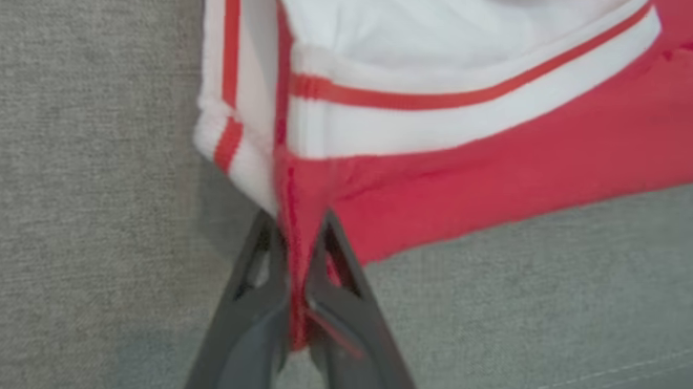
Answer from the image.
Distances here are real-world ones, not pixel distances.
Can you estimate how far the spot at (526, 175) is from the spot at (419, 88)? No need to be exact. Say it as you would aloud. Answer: Five centimetres.
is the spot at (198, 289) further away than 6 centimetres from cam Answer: Yes.
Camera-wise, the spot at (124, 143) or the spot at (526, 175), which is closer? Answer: The spot at (124, 143).
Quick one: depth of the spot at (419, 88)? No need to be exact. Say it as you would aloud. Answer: Fourteen centimetres.
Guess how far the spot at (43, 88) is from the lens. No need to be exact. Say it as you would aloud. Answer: Twelve centimetres.
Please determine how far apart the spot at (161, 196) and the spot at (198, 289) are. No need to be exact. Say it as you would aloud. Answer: Three centimetres.
